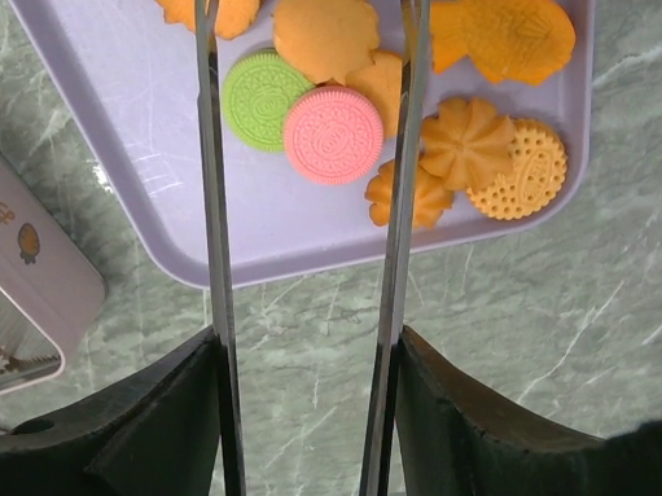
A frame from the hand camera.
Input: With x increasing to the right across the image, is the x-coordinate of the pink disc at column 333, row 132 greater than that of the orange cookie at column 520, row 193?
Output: no
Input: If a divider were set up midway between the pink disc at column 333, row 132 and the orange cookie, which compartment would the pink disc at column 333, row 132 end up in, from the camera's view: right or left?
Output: left
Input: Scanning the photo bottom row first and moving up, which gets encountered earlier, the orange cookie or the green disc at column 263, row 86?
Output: the orange cookie
